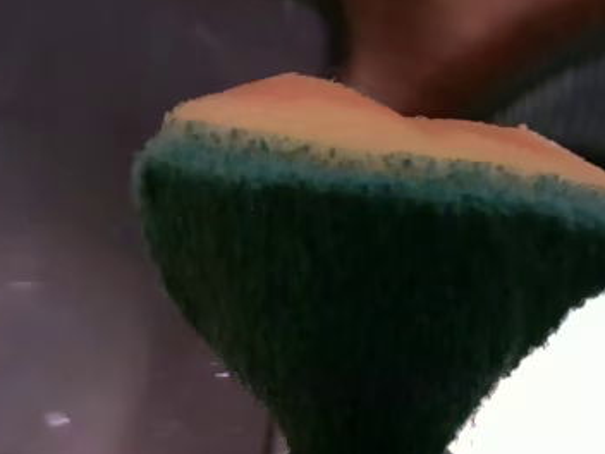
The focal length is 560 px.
**Question:** Which one is deeper in the image, point (365, 372) or point (545, 62)?
**Answer:** The farther one is point (545, 62).

**Question:** Depth of point (11, 200) from the viewer?
**Answer:** 9.3 inches.

**Question:** Checking: how far is point (160, 360) from my camera right now?
**Answer:** 9.8 inches.

